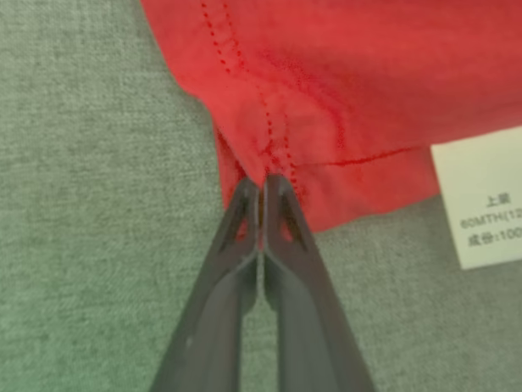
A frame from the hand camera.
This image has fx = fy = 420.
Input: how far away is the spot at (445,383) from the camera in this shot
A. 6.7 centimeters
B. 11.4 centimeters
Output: B
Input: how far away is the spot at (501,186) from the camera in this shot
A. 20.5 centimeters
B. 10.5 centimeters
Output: B
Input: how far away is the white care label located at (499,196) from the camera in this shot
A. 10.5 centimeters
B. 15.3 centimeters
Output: A
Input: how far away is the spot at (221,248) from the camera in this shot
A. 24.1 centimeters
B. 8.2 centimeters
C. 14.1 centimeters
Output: B
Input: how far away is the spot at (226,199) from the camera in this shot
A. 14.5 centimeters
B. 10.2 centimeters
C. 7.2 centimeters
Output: B
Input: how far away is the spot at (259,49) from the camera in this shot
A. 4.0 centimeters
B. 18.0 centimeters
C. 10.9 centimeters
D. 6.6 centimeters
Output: C
